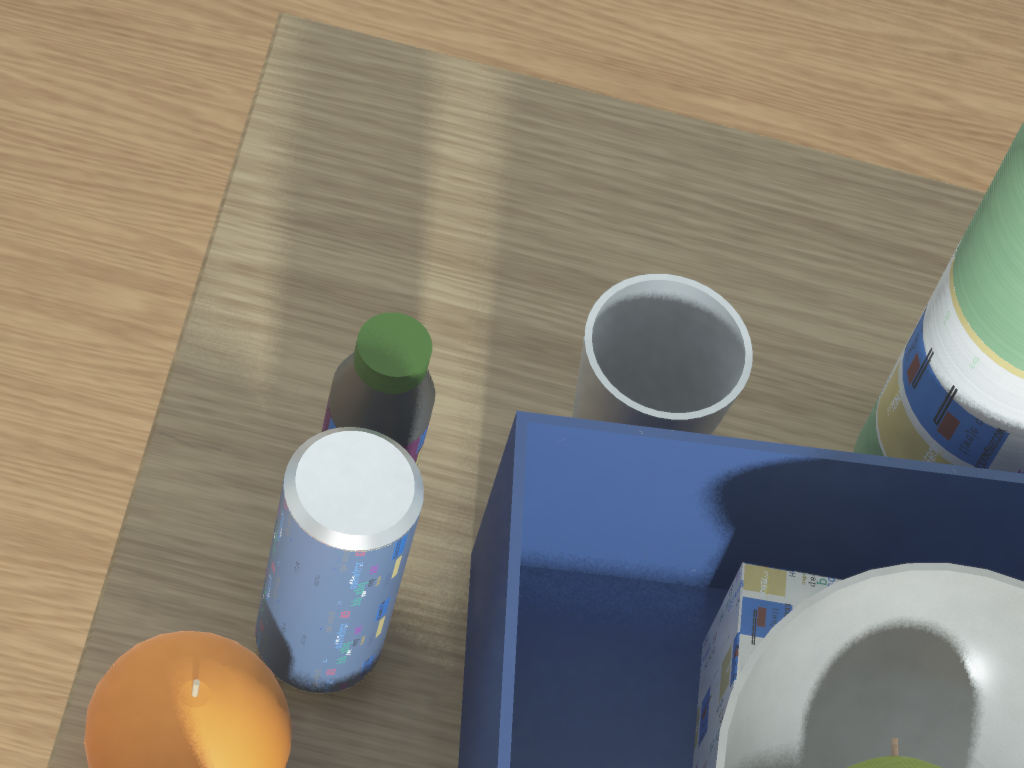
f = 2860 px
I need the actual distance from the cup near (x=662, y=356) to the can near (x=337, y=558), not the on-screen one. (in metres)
The distance is about 0.21 m.
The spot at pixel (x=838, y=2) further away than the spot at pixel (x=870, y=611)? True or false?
true
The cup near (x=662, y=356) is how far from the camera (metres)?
The depth is 1.22 m.
